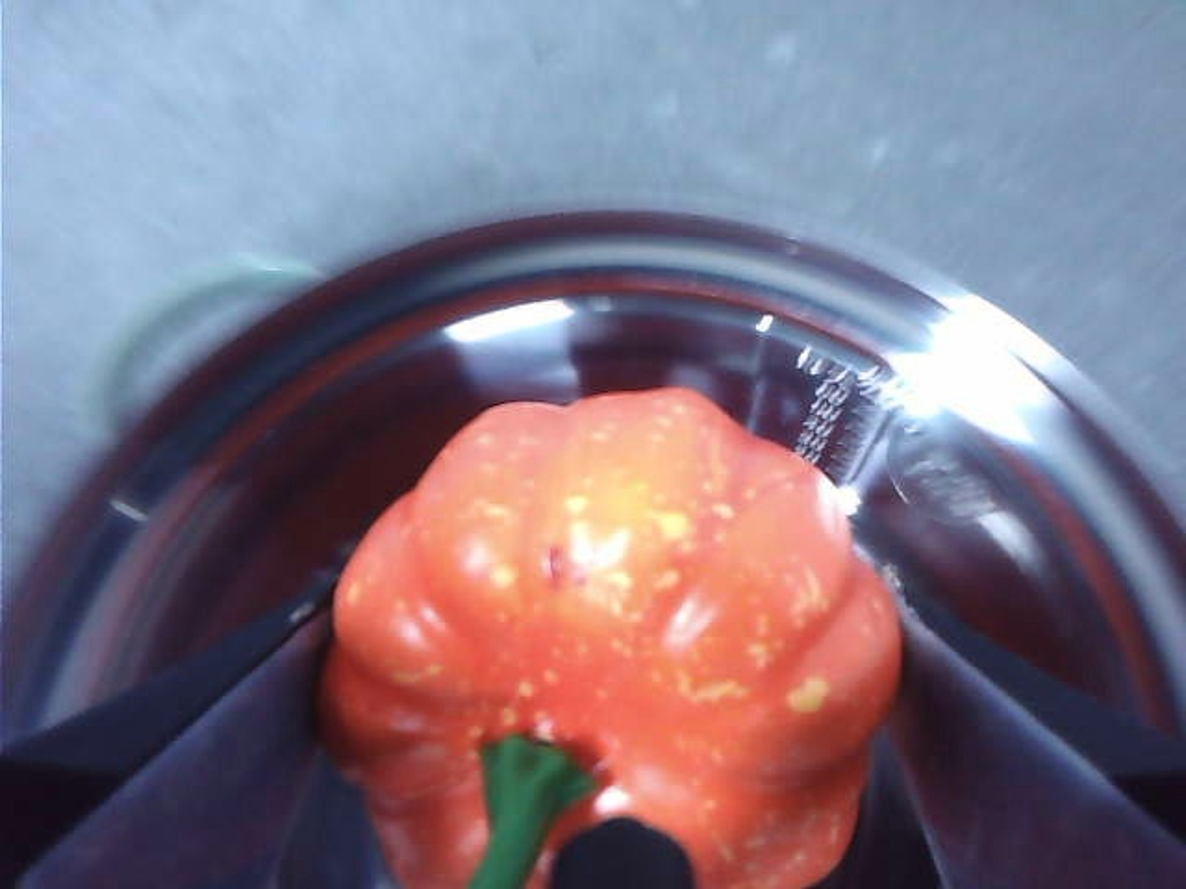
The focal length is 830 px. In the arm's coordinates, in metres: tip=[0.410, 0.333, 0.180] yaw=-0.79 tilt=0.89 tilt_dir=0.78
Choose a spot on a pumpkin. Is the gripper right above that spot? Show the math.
Pumpkin: at (621, 628)
Where the gripper would land: (606, 603)
Gap right in the picture ≈ 0.001 m
Gap up in the picture ≈ -0.016 m
Picture right, in the arm's axes = (cos(yaw), sin(yaw)) = (cos(-0.79), sin(-0.79)) = (0.704, -0.710)
Picture up, in the arm's axes = (-sin(yaw), cos(yaw)) = (0.710, 0.704)
Move = gap right * picture right + gap up * picture up = 0.001 * (0.704, -0.710) + (-0.016) * (0.710, 0.704) = (-0.011, -0.012) m
New position = tip + move = (0.410, 0.333) + (-0.011, -0.012) = (0.399, 0.321) m
Distance to move = sqrt((-0.011)^2 + (-0.012)^2) = 0.016 m
Lined up (within 0.02 m)? 0.016 < 0.02, so yes
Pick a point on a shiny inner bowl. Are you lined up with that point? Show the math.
Shiny inner bowl: at (1001, 500)
Where the gripper would land: (606, 603)
Gap right in the picture ≈ 0.088 m
Gap up in the picture ≈ 0.037 m
Picture right, in the arm's axes = (cos(yaw), sin(yaw)) = (cos(-0.79), sin(-0.79)) = (0.704, -0.710)
Picture up, in the arm's axes = (-sin(yaw), cos(yaw)) = (0.710, 0.704)
Move = gap right * picture right + gap up * picture up = 0.088 * (0.704, -0.710) + 0.037 * (0.710, 0.704) = (0.088, -0.036) m
New position = tip + move = (0.410, 0.333) + (0.088, -0.036) = (0.498, 0.297) m
Distance to move = sqrt(0.088^2 + (-0.036)^2) = 0.095 m
Lined up (within 0.02 m)? 0.095 >= 0.02, so no
